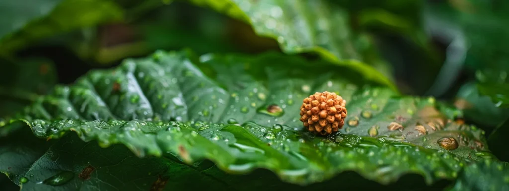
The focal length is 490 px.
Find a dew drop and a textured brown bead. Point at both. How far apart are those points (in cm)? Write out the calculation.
Dew drop: pixel (59, 178), depth ≈ 11.9 cm
Textured brown bead: pixel (323, 112), depth ≈ 11.7 cm
Difference across the image ≈ 6.6 cm
Depth difference = 11.9 − 11.7 = 0.2 cm
Distance = √(difference across the image² + depth difference²) = √(6.6² + 0.2²) = 6.6 cm
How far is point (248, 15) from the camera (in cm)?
16.2
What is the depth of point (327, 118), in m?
0.118
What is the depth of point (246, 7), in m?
0.164
